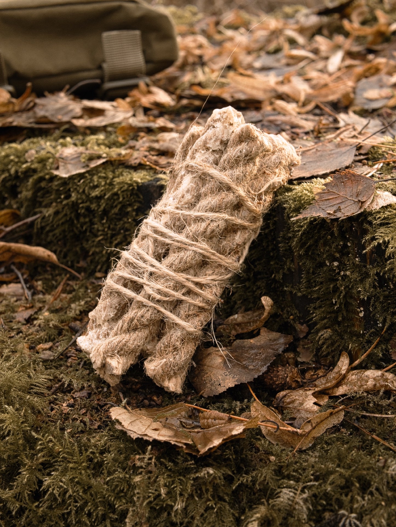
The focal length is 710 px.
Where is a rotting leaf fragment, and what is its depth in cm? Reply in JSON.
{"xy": [181, 427], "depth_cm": 27.0}
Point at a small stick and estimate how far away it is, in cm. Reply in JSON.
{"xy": [247, 419], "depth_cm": 26.8}
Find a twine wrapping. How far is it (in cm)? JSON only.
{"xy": [187, 250], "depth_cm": 28.2}
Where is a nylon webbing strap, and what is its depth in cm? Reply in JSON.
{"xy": [122, 54], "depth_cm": 48.4}
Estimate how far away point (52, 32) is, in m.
0.47
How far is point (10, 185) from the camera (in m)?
0.41
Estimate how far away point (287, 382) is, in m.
0.30
